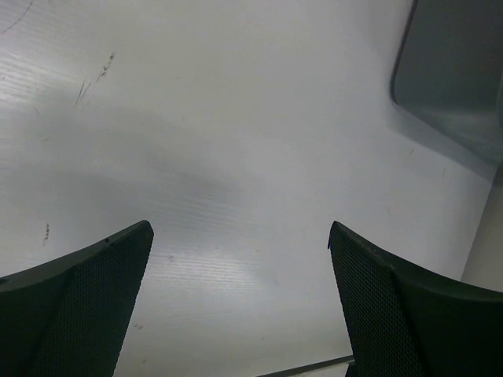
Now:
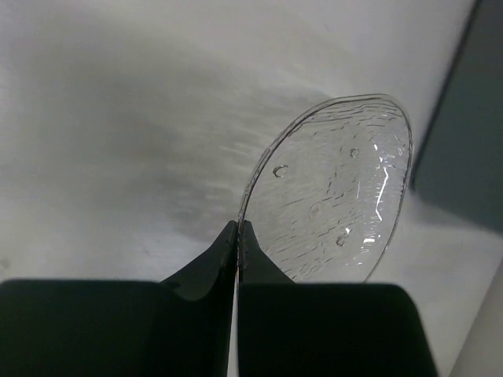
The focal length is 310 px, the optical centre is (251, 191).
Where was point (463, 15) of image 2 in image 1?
out of view
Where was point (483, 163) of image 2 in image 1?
[443, 66]
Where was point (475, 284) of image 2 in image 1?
[463, 233]
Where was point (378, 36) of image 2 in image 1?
out of view
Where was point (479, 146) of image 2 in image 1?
[439, 55]
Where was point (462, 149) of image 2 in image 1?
[428, 61]
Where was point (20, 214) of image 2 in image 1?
[128, 35]
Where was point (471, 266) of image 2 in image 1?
[457, 210]
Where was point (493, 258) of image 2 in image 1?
[477, 209]
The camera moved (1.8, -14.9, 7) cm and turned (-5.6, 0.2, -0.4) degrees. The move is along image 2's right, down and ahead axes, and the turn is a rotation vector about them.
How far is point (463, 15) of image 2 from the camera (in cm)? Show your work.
In image 1: out of view, so can't triangulate
Depth by eye ≈ 29.5 cm
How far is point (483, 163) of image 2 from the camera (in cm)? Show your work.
In image 1: (443, 66)
Lens distortion: small
With the camera's turn undone = (443, 66) rotated by (5.6, -0.2, 0.4) degrees = (451, 31)
Shift in y = 31 - 163 = -132 px
Pixels from centre = 31 - 191 = -160 px
Depth = (focal length × move down - pixels from centre × move ahead) / shift = (310 × (-14.9) - (-160) × 7) / (-132) = (-4619 - (-1120)) / (-132) = -3499 / (-132) = 26.5 cm
